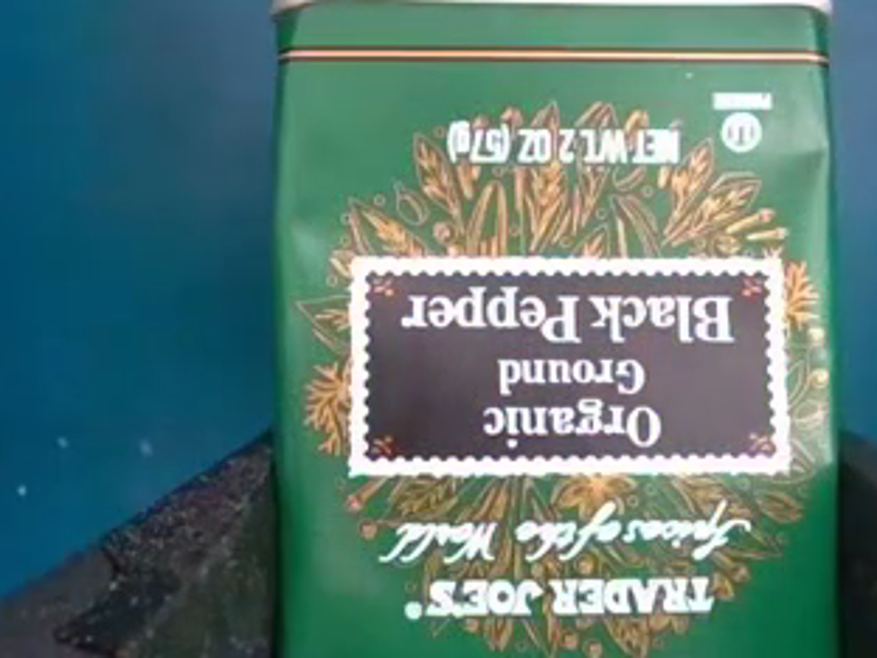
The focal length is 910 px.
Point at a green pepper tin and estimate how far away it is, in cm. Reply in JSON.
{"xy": [552, 350], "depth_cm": 8.6}
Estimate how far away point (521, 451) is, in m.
0.085
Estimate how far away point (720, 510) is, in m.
0.085
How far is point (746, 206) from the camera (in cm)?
8.8
